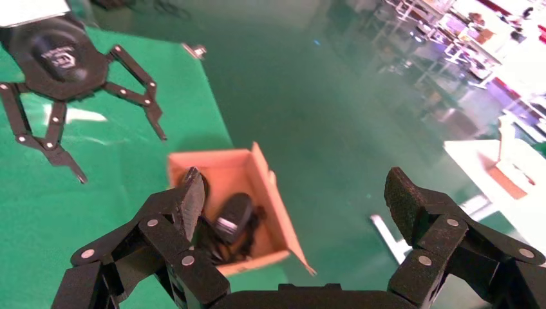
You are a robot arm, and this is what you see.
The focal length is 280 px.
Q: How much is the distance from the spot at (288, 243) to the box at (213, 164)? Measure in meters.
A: Roughly 0.237 meters.
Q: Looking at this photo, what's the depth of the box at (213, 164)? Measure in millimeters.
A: It's 626 millimeters away.
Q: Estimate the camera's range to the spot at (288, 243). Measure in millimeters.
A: Approximately 555 millimeters.
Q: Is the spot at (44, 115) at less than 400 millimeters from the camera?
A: No.
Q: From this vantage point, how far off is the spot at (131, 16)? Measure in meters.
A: Looks like 2.287 meters.
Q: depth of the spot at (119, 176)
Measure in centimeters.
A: Close to 53.0 centimeters.
